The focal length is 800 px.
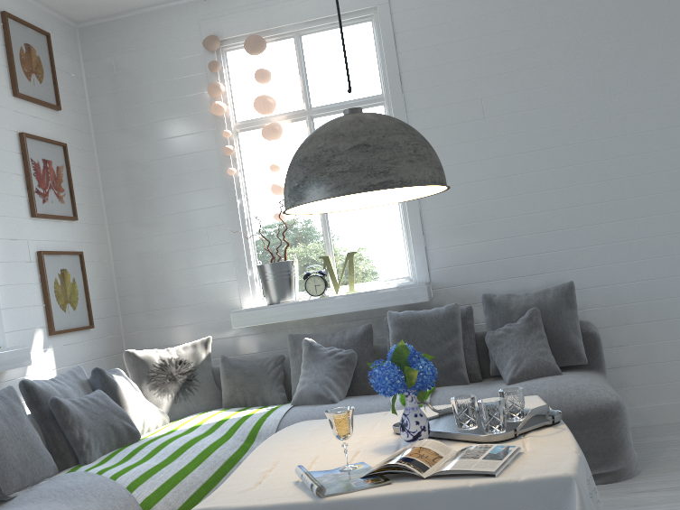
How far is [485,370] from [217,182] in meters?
2.53

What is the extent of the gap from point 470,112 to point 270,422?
106 inches

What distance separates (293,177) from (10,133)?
341 cm

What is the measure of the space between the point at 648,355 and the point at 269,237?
294cm

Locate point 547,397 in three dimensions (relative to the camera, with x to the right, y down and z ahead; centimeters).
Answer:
(119, 82, 457)

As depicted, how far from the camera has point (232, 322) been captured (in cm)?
596

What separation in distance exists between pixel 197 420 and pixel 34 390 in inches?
45.9

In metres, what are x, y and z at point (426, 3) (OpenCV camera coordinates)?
(0.64, -1.85, 5.98)

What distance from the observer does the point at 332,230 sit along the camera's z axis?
6.18 meters

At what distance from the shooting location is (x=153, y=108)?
6.40m

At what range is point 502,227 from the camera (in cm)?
586

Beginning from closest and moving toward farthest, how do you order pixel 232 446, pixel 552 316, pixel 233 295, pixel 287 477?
pixel 287 477 < pixel 232 446 < pixel 552 316 < pixel 233 295

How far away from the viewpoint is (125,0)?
6.19 metres

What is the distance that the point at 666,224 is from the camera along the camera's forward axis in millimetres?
5635

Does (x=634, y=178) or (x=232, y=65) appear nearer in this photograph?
(x=634, y=178)

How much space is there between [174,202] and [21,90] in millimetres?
1391

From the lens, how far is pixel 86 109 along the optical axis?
6.48 metres

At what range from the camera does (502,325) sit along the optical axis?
17.6ft

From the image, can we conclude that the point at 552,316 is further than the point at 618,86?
No

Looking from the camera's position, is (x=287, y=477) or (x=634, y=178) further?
(x=634, y=178)

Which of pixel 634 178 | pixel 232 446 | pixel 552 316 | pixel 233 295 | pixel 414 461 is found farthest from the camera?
pixel 233 295

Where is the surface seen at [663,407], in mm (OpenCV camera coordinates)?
(2287, 1080, 5608)

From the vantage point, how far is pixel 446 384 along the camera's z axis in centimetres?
523
